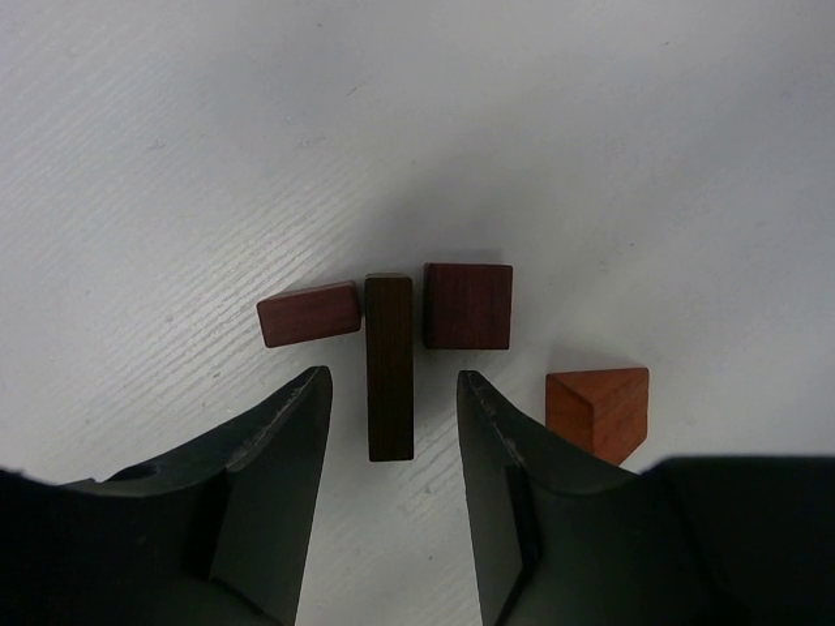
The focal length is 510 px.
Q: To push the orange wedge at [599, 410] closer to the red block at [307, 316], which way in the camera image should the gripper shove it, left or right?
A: left
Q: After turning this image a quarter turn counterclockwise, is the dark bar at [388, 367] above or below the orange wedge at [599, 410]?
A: below
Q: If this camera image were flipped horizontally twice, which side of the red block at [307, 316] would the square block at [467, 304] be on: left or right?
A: right
